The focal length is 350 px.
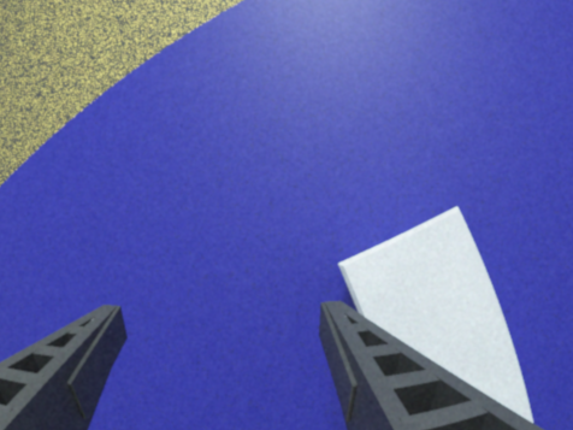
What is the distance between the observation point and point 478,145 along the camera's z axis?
0.14m

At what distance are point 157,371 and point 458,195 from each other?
0.540 ft

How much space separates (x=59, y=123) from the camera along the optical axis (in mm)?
1046

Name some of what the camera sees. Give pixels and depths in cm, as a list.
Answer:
- block (441, 305): 9.5 cm

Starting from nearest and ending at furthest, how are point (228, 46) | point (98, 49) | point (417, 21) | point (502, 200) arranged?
point (502, 200) → point (417, 21) → point (228, 46) → point (98, 49)

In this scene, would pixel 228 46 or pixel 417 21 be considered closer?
pixel 417 21

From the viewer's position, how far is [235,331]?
0.15m

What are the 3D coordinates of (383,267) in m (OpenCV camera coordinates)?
(0.029, 0.016, 0.100)

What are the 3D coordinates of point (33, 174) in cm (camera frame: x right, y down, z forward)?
(-17.5, -2.9, 19.8)

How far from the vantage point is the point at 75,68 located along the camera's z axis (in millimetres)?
1085

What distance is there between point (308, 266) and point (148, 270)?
81mm

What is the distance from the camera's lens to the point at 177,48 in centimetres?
18.8

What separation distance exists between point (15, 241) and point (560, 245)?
32.1 cm

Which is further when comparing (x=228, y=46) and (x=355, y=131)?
(x=228, y=46)

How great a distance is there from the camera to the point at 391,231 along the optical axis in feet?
0.48

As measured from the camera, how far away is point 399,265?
0.327ft

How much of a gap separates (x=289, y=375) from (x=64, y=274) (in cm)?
14.2

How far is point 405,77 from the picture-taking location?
0.16 metres
